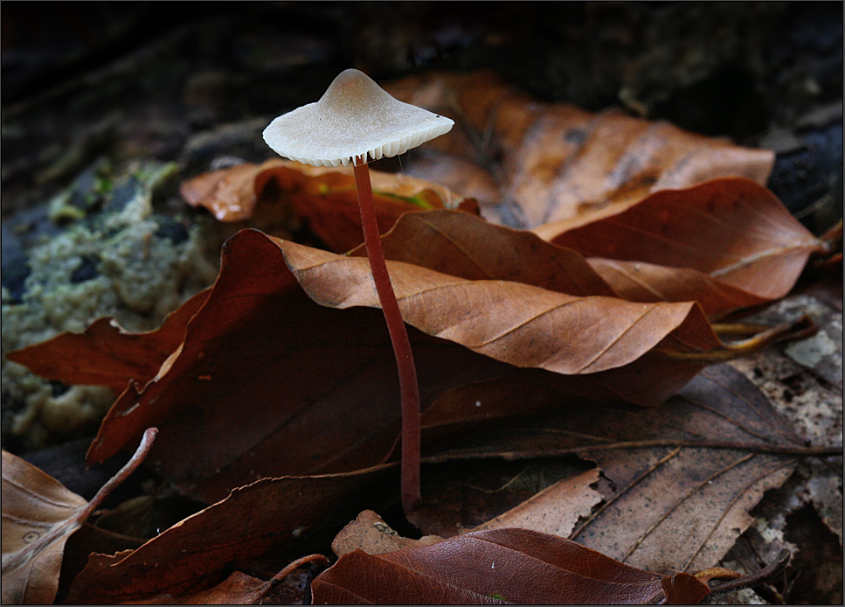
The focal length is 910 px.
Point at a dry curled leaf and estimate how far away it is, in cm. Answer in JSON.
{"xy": [359, 361], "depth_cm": 11.4}
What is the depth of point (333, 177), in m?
0.141
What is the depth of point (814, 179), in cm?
15.9
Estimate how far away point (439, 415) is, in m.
0.111
